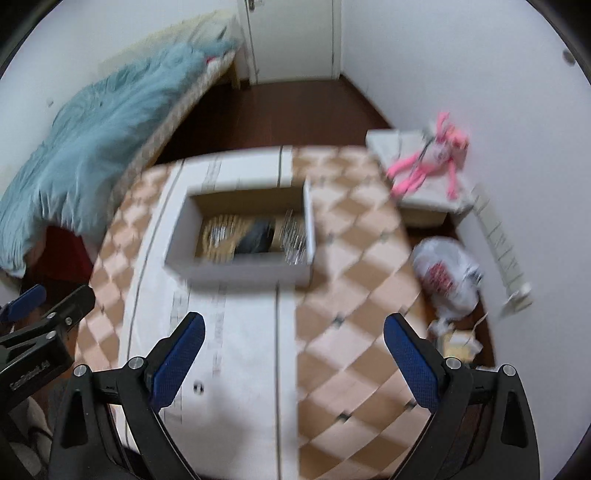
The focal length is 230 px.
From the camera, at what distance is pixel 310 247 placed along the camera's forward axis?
0.241 m

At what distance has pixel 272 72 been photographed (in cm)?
179.8

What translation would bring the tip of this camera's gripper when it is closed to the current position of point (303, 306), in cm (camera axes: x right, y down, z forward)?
(1.1, 3.3, 15.2)

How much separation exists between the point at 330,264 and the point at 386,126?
135.1 centimetres

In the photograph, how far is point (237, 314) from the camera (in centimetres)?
28.0

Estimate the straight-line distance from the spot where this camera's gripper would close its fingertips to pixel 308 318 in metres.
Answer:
0.153

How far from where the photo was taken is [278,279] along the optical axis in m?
0.281

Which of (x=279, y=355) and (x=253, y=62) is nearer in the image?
(x=279, y=355)

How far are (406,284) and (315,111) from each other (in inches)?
61.12

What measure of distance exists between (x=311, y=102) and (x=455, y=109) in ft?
4.071

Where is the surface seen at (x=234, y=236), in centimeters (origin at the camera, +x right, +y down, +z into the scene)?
(-9.0, -2.3, 34.0)

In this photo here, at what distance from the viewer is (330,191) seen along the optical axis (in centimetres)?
38.1

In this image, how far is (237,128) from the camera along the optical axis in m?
1.346

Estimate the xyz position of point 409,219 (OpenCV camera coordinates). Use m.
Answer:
(0.423, -0.118, 0.755)

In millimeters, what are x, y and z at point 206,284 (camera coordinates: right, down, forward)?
(-121, 47, 300)

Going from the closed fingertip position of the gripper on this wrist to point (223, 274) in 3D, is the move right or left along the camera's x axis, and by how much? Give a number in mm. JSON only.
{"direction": "left", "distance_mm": 85}

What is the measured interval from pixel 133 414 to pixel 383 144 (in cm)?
103.9

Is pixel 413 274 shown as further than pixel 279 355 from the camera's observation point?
Yes

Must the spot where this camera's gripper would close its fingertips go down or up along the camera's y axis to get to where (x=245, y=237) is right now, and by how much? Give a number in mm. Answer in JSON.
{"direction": "up", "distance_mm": 53}

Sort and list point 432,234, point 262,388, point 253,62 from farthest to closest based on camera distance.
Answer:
point 253,62 → point 432,234 → point 262,388

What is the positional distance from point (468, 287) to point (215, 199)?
0.732m

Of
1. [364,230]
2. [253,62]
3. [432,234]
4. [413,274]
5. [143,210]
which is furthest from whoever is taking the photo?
[253,62]

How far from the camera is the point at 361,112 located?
1.425 m

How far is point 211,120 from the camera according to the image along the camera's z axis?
1.457 metres

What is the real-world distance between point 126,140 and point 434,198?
1.006 meters

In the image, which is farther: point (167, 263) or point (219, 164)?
point (219, 164)

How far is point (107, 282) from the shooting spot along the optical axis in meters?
0.309
